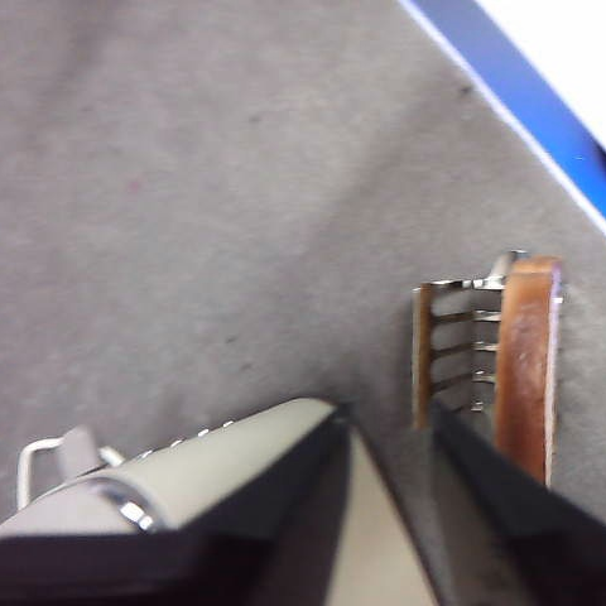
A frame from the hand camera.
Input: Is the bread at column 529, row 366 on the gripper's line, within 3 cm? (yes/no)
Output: No
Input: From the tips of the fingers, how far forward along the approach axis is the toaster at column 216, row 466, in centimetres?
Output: Approximately 12.7 cm
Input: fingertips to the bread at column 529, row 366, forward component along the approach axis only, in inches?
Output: Approximately 2.8 in
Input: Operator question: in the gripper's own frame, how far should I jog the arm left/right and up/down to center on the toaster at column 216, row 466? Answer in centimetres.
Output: Left: 8.4 cm, then down: 9.9 cm
